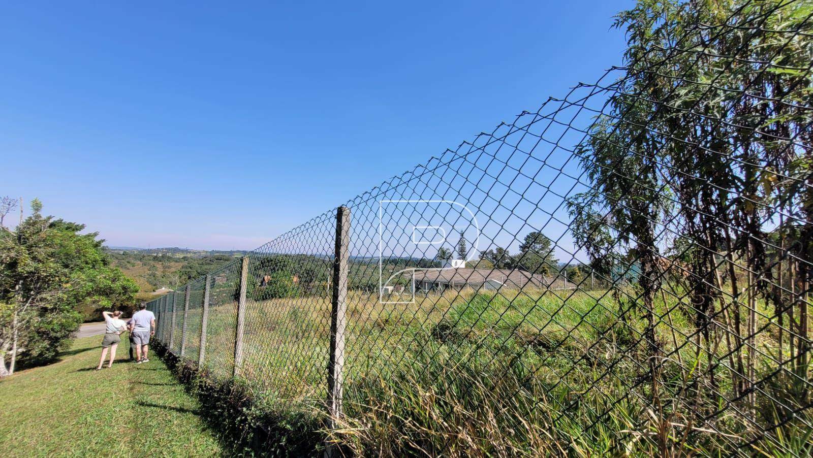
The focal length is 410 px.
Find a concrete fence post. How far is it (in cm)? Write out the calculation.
Position in the image: (337, 316)
Endpoints: (330, 452), (345, 206)
Apparent size = √((345 − 330)² + (452 − 206)²) = 246 px
True size ≈ 226.2 cm
Distance = focal length × true size / apparent size = 410 × 226.2 / 246 = 377.0 cm
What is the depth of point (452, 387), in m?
3.215
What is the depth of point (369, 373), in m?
3.699
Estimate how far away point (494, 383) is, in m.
3.006
